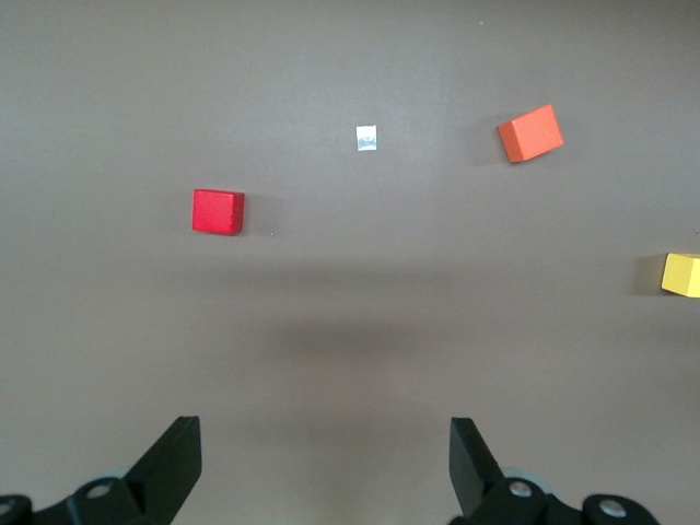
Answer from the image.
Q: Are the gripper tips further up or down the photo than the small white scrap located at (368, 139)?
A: In the photo, the gripper tips appear further down.
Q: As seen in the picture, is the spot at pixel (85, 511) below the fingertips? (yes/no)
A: Yes.
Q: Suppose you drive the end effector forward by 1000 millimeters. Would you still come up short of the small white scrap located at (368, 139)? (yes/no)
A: No.
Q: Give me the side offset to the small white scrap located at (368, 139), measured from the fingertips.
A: The left/right displacement of the small white scrap located at (368, 139) relative to the tool tip is 1.1 inches right.
